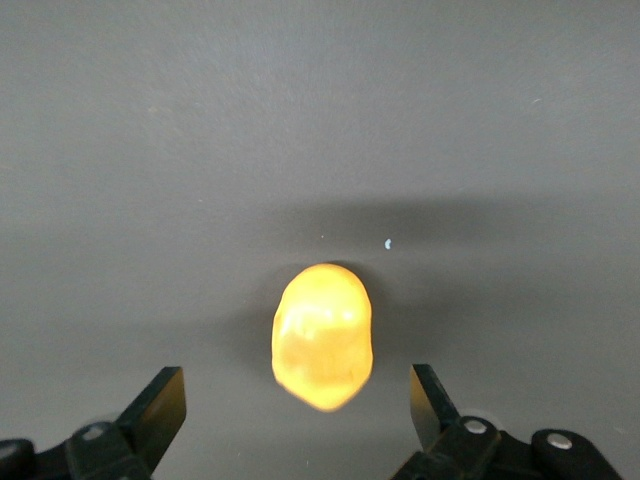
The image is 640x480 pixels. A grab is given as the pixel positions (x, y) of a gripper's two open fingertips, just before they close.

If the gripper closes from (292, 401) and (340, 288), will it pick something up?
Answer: No

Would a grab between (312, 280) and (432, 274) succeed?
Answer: No

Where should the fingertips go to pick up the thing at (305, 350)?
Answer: [[257, 326], [386, 328]]

